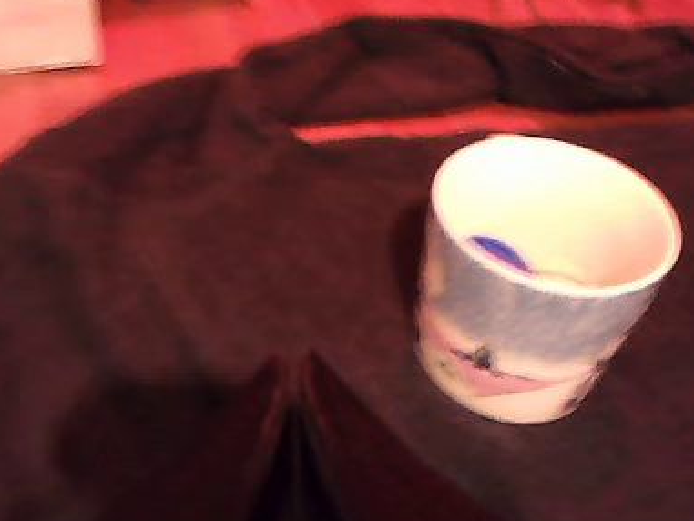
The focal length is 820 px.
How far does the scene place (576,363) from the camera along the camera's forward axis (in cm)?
29.3

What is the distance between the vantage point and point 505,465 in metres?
0.309

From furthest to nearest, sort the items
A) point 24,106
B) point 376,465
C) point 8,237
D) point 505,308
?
point 24,106
point 8,237
point 505,308
point 376,465

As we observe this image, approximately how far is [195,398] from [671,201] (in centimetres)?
25.8

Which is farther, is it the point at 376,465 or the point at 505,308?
the point at 505,308

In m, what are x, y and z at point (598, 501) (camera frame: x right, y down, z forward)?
(0.086, 0.083, 0.304)

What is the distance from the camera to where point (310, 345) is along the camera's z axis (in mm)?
334

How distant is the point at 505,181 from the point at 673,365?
0.103 meters

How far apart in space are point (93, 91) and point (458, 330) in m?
0.259

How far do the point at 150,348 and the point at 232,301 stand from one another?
0.139ft

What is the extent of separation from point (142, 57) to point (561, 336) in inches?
12.14

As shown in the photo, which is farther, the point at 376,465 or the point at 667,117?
the point at 667,117

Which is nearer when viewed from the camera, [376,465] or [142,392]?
[376,465]

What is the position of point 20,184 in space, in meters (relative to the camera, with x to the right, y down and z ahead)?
(-0.139, -0.032, 0.339)

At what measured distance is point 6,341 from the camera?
303mm

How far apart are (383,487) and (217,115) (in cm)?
33.3

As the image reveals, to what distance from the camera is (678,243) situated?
0.950 ft

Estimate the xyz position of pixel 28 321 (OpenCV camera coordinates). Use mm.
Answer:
(-123, 24, 310)

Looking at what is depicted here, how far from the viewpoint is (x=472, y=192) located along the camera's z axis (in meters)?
0.315

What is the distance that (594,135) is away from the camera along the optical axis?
0.457 m

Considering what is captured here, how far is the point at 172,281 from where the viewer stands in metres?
0.342

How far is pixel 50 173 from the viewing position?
0.346m

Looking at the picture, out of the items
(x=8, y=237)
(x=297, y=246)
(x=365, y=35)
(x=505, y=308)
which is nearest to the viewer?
(x=505, y=308)
